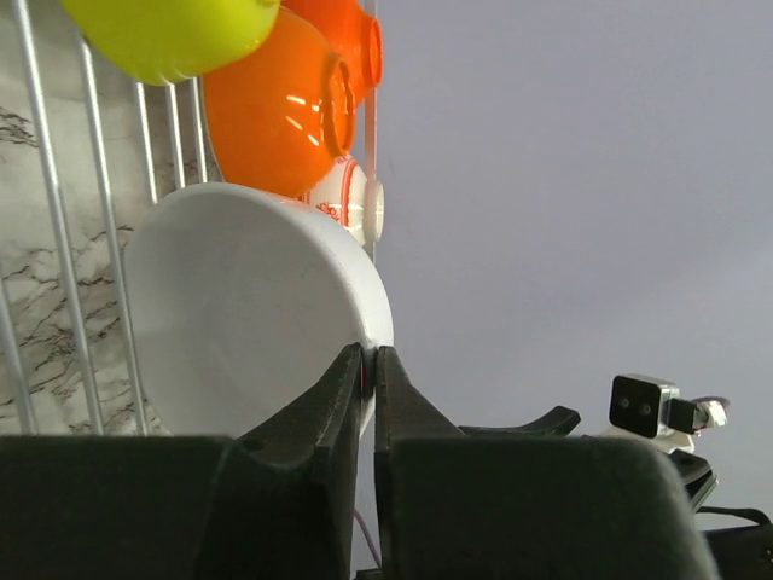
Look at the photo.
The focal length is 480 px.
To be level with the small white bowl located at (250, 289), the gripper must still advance 31 mm.
